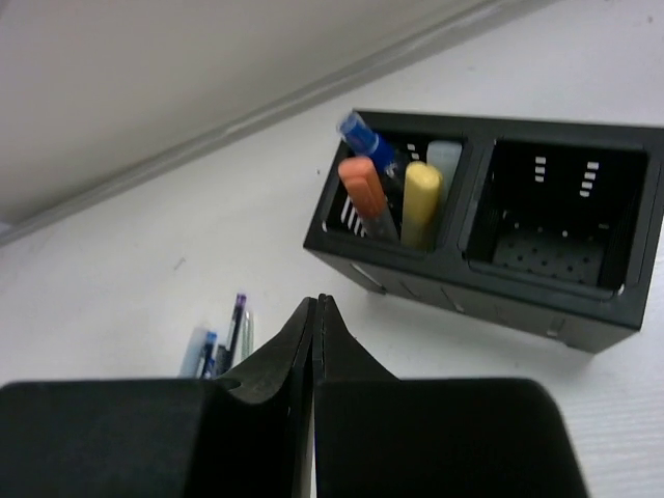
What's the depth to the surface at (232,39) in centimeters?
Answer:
43.5 cm.
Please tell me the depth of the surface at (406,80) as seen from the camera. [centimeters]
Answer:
43.9 cm.
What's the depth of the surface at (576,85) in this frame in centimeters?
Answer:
36.2 cm.
